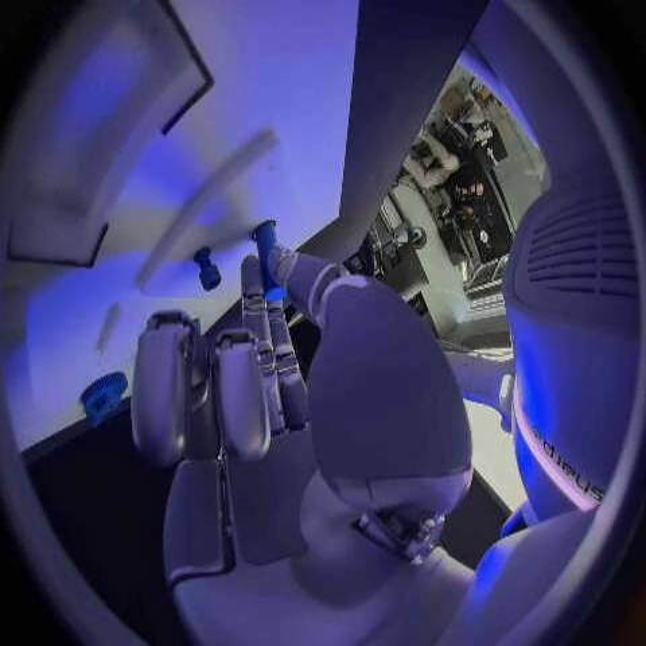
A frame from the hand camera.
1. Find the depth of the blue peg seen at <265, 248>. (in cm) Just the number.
12.4
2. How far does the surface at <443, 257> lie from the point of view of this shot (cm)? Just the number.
272.7
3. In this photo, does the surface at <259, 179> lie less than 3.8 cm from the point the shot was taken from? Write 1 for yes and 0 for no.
0
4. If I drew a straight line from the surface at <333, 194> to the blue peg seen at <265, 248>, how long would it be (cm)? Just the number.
9.7
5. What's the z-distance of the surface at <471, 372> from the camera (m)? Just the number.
0.337
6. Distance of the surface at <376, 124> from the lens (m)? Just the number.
0.110
